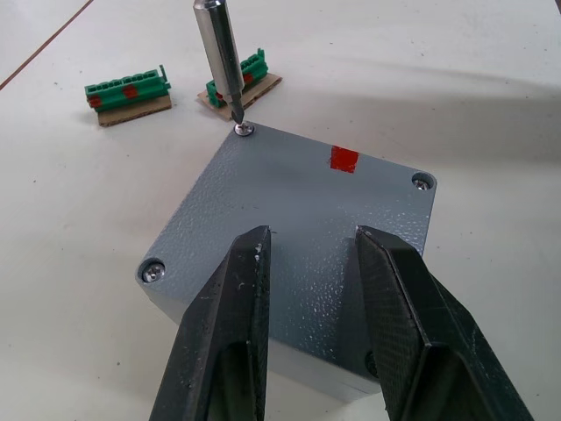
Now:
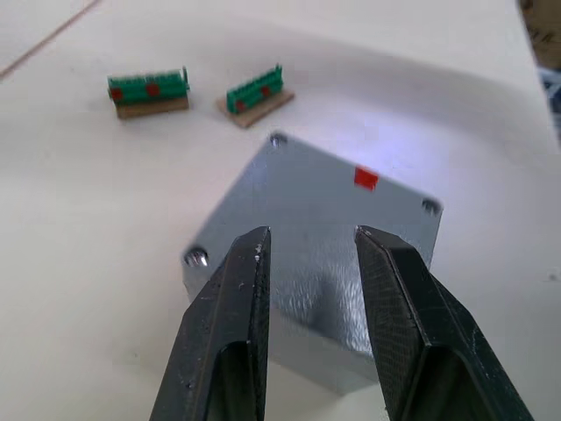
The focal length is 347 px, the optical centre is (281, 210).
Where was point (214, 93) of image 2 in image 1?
[197, 88]
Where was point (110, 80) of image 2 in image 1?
[87, 88]
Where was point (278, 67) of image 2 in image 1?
[260, 51]
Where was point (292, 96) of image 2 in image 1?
[279, 80]
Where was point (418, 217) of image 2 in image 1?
[408, 196]
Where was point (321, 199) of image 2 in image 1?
[294, 189]
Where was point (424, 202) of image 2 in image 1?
[415, 179]
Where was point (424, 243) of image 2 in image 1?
[417, 225]
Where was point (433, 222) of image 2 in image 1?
[426, 200]
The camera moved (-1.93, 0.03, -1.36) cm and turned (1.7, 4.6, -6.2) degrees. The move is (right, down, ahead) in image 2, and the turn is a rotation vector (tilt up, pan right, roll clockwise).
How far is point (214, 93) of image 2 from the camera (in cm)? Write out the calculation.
Match in image 1: (197, 88)
Lens distortion: small
With the camera's turn undone = (197, 88) rotated by (-1.7, -4.6, 6.2) degrees = (181, 87)
Parallax in x = 181 − 214 = -33 px
Pixels from centre = 181 − 281 = -100 px
Depth = (focal length × move right − pixels from centre × move ahead) ÷ parallax = (347 × (-1.93) − (-100) × (-1.36)) ÷ (-33) = (-669.71 − 136) ÷ (-33) = -805.71 ÷ (-33) = 24.4 cm
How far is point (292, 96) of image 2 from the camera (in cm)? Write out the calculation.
Match in image 1: (279, 80)
Lens distortion: small
With the camera's turn undone = (279, 80) rotated by (-1.7, -4.6, 6.2) degrees = (265, 90)
Parallax in x = 265 − 292 = -27 px
Pixels from centre = 265 − 281 = -16 px
Depth = (focal length × move right − pixels from centre × move ahead) ÷ parallax = (347 × (-1.93) − (-16) × (-1.36)) ÷ (-27) = (-669.71 − 21.76) ÷ (-27) = -691.47 ÷ (-27) = 25.6 cm
